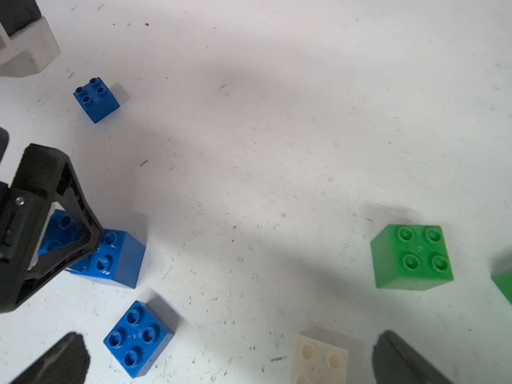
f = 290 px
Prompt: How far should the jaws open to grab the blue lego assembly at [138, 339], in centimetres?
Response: Around 3.5 cm.

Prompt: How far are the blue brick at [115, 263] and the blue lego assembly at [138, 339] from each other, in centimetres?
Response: Around 4.9 cm.

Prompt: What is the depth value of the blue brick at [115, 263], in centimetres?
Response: Around 20.0 cm.

